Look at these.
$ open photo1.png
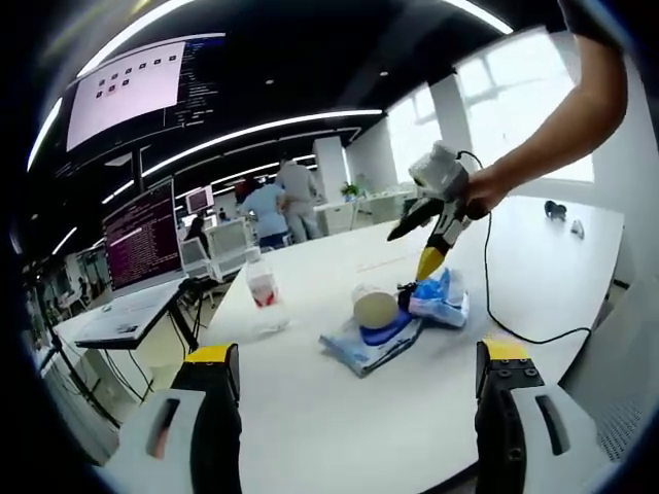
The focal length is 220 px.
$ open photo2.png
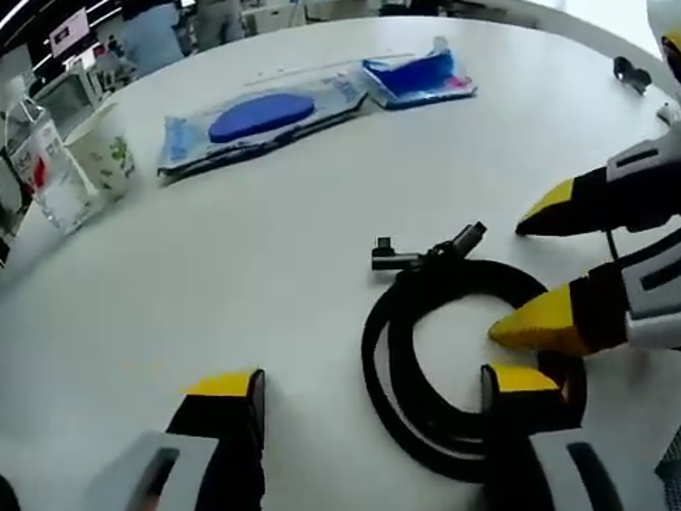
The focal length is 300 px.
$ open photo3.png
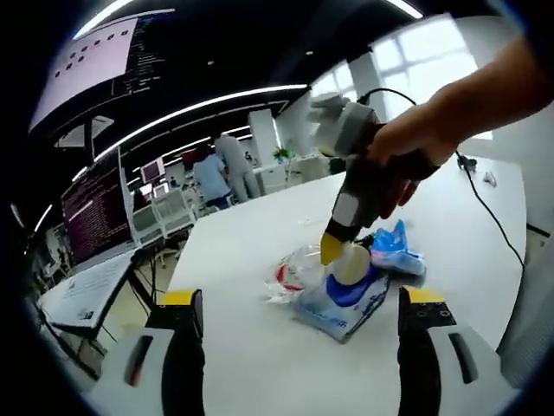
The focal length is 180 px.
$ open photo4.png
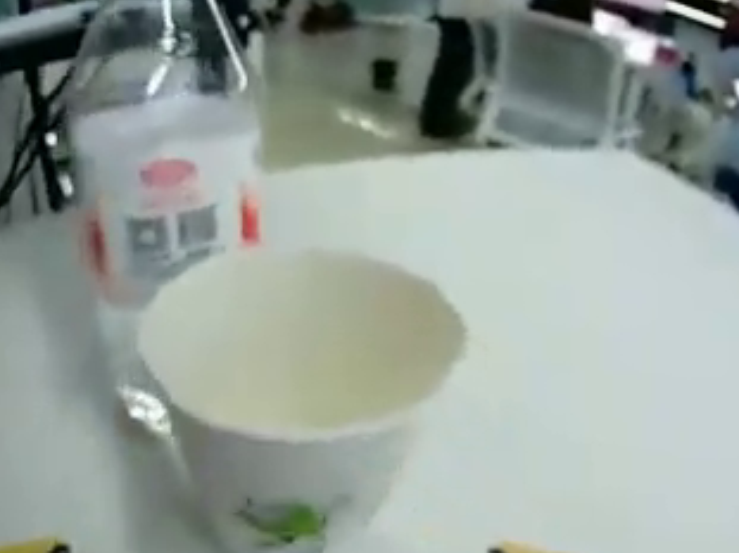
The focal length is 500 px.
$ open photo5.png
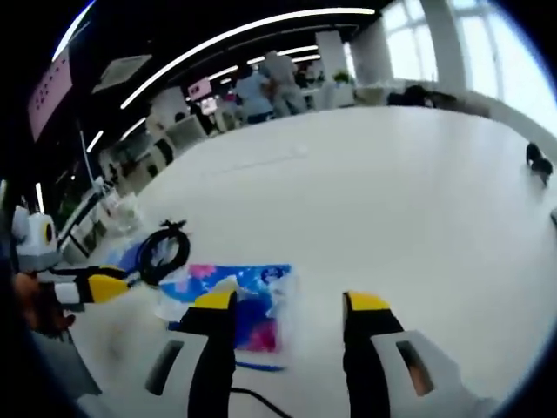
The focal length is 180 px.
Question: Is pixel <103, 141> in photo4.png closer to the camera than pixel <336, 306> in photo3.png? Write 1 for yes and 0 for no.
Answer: 1

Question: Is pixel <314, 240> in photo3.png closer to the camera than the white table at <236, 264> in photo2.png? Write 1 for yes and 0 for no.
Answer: 0

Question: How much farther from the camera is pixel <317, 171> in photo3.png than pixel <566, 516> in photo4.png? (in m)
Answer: 3.303 metres

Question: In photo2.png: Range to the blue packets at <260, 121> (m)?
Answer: ~0.259 metres

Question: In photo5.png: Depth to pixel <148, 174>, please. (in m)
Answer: ~3.625 metres

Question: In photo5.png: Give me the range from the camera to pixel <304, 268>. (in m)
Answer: ~0.190 metres

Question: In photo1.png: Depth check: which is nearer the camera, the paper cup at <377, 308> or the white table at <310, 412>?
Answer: the white table

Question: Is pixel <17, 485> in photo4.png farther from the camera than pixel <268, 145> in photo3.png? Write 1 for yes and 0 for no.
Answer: 0

